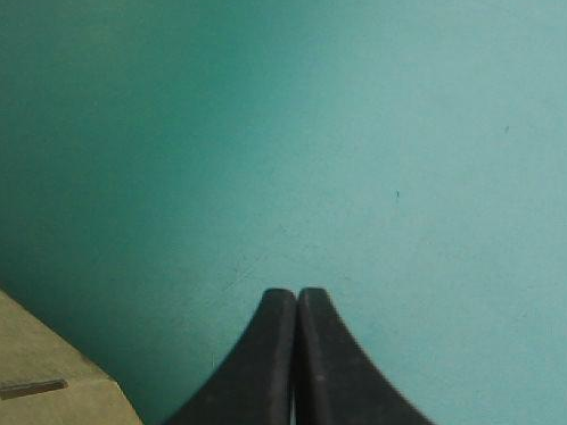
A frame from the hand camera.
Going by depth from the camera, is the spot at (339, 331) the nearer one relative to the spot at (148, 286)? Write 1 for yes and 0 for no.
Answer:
1
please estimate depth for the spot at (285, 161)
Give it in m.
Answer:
0.388
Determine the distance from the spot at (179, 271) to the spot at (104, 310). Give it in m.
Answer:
0.051
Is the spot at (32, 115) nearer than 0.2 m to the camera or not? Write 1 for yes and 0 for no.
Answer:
0
